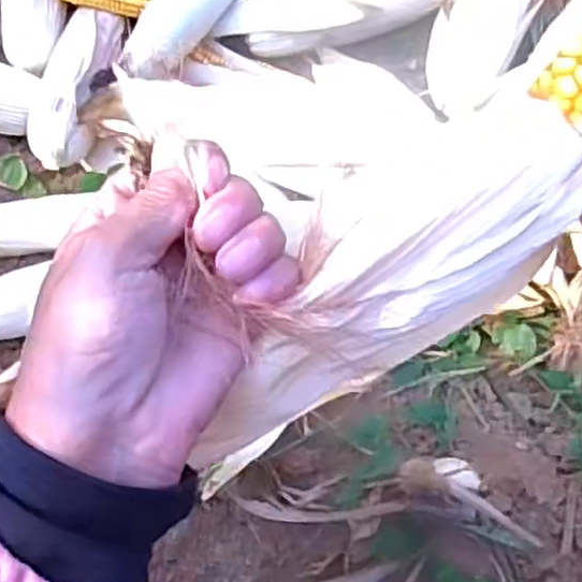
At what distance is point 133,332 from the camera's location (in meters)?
0.231

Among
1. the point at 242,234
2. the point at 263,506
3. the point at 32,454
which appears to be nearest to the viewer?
the point at 32,454

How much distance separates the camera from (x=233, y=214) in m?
0.255

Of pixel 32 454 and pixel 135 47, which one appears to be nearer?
pixel 32 454

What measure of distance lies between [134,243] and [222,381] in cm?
5.7

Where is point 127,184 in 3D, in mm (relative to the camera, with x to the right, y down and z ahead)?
(-58, -38, 269)

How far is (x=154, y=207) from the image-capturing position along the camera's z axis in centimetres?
24.8

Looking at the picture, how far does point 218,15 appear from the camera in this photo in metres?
0.752

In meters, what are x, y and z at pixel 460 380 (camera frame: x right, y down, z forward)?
(0.148, 0.080, 0.703)

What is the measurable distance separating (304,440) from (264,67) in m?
0.367

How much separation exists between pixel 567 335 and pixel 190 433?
53.9cm

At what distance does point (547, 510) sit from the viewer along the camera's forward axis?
66.3 cm

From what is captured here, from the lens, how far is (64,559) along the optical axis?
0.224 m

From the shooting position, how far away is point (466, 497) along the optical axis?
1.715 feet

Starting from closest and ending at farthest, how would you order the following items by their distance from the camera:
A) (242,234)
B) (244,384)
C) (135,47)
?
(242,234) < (244,384) < (135,47)

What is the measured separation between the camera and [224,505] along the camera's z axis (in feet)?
2.218

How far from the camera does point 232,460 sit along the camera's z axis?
643 mm

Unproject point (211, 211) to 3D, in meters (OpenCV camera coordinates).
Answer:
(-0.027, -0.026, 0.254)

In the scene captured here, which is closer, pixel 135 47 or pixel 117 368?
pixel 117 368

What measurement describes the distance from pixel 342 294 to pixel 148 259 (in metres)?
0.071

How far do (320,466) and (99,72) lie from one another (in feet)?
1.374

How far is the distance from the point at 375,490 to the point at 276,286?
16.47 inches

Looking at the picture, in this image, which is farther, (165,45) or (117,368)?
(165,45)
